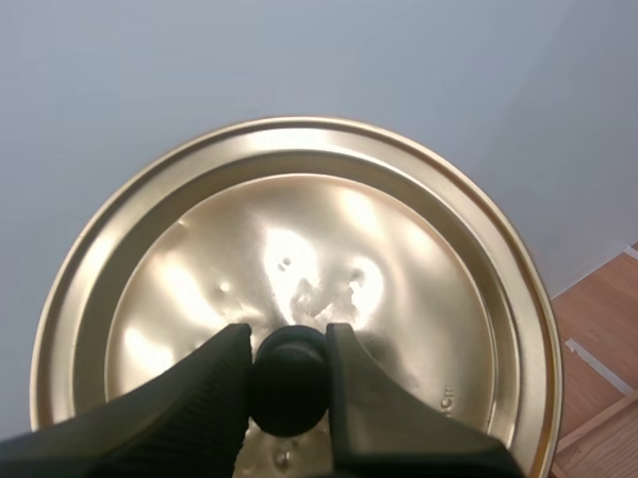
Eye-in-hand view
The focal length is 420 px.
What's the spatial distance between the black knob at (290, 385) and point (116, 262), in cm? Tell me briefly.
Looks like 8.4 cm.

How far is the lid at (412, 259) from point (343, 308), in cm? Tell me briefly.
3.1 cm or so.

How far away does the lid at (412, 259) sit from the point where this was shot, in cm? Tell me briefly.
Approximately 15.3 cm.

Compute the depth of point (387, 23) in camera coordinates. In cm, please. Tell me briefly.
Estimated at 28.9 cm.

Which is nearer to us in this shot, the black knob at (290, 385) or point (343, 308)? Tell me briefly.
The closer one is the black knob at (290, 385).

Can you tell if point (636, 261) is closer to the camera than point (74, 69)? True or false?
False

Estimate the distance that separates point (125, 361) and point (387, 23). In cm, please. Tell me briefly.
Roughly 26.7 cm.

